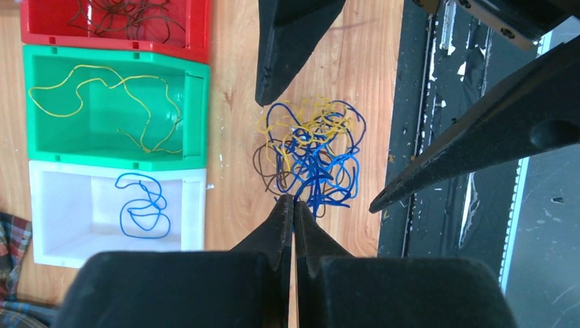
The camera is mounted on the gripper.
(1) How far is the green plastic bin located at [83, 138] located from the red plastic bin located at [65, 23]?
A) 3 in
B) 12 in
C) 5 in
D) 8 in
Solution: C
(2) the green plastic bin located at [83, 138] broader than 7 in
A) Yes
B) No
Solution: B
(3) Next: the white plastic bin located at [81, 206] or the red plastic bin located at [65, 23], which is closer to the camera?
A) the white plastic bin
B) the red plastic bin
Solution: B
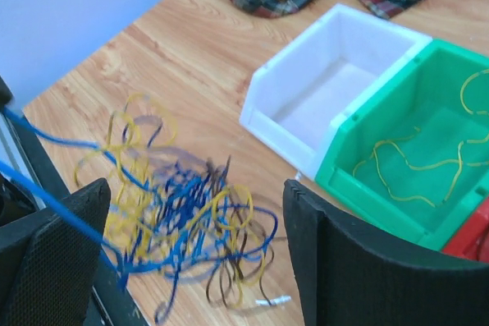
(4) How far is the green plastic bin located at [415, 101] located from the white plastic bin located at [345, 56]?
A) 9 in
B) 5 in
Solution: B
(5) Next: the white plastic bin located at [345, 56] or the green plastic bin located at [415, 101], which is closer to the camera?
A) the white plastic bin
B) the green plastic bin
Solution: B
